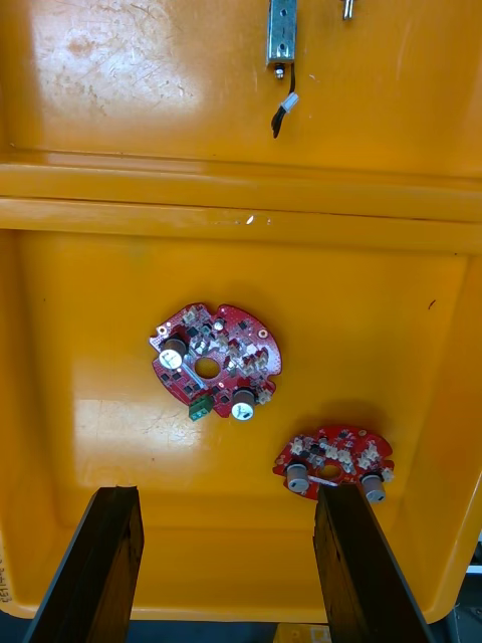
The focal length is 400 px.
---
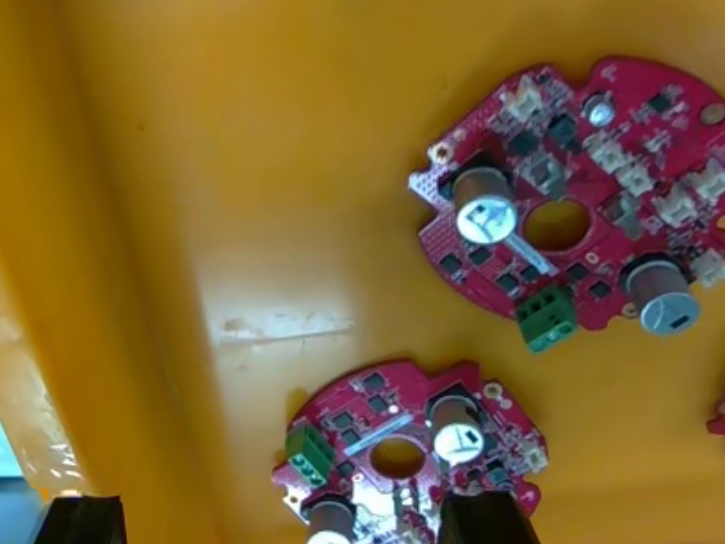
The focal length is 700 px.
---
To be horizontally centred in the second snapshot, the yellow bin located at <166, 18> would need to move right.
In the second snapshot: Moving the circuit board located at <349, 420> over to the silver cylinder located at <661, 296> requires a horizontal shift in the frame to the right.
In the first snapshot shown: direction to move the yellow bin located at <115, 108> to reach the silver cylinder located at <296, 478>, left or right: right
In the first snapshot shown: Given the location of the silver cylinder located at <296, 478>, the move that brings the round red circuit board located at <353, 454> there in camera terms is 4.5 cm left, 1.7 cm down and 0.3 cm back.
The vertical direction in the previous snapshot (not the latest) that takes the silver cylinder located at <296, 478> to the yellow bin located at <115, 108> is up.
